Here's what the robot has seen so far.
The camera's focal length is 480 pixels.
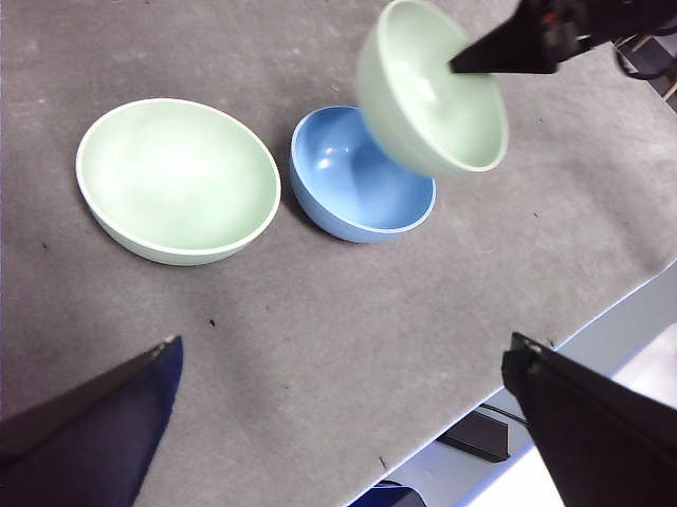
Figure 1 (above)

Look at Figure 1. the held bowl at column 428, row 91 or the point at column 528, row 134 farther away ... the point at column 528, row 134
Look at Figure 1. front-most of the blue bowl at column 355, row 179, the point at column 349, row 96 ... the blue bowl at column 355, row 179
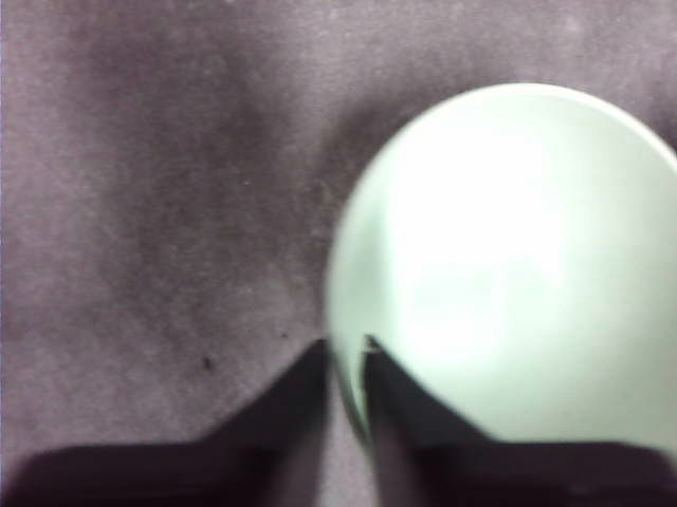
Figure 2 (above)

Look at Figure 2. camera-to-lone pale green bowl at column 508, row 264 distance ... 18.6 cm
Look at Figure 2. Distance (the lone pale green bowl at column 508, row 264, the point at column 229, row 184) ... 11.1 cm
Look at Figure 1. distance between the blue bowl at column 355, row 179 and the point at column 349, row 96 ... 12.8 cm
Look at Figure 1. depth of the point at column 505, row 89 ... 68.4 cm
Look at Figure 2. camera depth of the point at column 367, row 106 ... 19.6 cm
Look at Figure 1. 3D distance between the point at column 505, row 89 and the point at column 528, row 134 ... 8.5 cm
